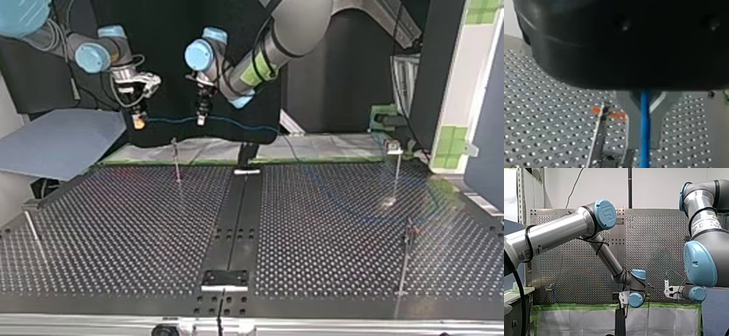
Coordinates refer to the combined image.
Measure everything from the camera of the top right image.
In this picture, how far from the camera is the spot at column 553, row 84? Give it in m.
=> About 0.628 metres from the camera.
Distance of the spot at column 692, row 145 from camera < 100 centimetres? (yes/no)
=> yes
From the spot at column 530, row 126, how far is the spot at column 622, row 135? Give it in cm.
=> Close to 12.3 centimetres.
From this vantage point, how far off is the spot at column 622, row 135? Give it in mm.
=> Somewhere near 537 millimetres.
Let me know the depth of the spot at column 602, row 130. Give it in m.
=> 0.278 metres.
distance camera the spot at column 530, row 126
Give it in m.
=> Around 0.513 metres.
